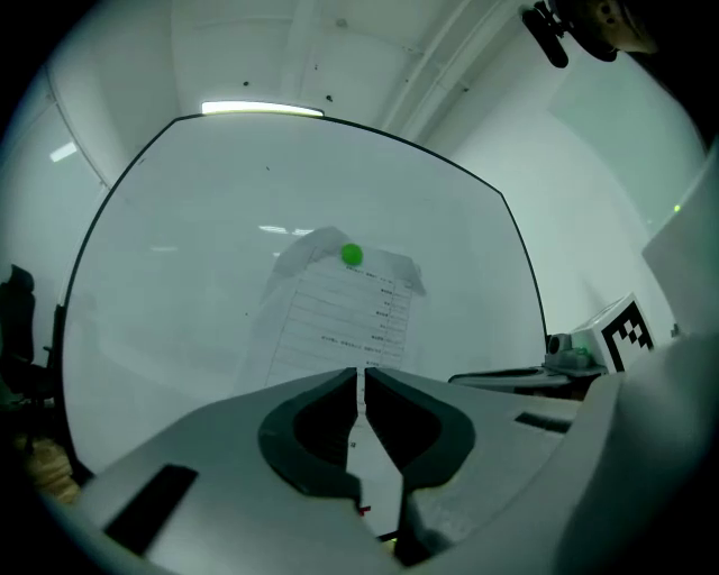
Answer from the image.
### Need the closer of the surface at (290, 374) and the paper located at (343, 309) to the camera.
the surface at (290, 374)

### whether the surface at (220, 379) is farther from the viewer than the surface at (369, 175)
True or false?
false

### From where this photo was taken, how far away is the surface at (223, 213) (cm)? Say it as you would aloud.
twenty centimetres

